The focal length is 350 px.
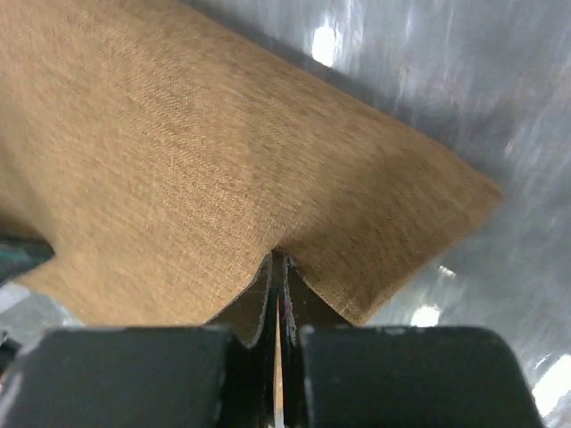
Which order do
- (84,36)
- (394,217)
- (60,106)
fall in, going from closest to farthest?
(394,217)
(84,36)
(60,106)

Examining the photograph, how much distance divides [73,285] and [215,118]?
0.580ft

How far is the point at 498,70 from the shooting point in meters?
0.092

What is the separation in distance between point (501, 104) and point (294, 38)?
2.52 inches

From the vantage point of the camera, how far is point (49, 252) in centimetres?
23.0

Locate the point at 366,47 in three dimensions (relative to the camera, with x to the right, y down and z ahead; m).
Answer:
(0.025, -0.050, 0.103)

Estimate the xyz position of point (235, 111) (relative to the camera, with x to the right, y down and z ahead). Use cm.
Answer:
(-1.8, -3.8, 13.0)

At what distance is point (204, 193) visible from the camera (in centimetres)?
15.0

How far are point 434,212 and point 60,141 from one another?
17.9 centimetres

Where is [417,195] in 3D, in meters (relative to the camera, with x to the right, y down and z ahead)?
(0.044, -0.006, 0.114)

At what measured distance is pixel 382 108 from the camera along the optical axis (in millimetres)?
109

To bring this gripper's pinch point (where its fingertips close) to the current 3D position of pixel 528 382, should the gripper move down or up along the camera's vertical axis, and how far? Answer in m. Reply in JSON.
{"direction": "down", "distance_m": 0.043}

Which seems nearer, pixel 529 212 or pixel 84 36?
pixel 529 212

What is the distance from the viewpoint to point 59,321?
0.953 feet

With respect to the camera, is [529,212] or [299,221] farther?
[299,221]

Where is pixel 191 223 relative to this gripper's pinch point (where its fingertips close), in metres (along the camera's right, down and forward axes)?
(-0.040, -0.017, 0.011)

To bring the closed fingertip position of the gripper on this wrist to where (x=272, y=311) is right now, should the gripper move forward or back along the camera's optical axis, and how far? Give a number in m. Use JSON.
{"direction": "back", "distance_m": 0.061}

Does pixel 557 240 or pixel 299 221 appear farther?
pixel 299 221

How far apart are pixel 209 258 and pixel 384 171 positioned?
3.53 inches

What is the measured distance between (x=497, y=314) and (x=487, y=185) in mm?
51

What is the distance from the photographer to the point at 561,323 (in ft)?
0.379

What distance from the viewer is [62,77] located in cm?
15.8

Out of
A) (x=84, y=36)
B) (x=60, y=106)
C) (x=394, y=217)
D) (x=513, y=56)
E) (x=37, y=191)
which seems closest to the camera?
(x=513, y=56)

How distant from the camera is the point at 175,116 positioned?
5.57 inches

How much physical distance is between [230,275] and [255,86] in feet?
0.275

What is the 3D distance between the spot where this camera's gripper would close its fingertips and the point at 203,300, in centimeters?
5.2

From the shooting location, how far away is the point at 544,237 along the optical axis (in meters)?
0.106
